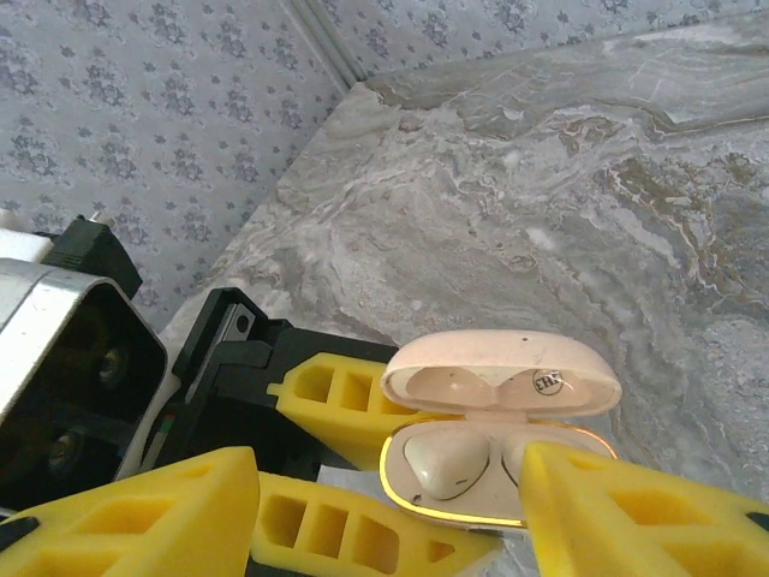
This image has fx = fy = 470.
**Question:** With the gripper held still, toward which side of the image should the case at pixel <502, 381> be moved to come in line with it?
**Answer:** left

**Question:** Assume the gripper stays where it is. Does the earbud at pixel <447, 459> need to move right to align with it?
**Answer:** No

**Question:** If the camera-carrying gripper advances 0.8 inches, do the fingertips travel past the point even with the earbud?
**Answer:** Yes

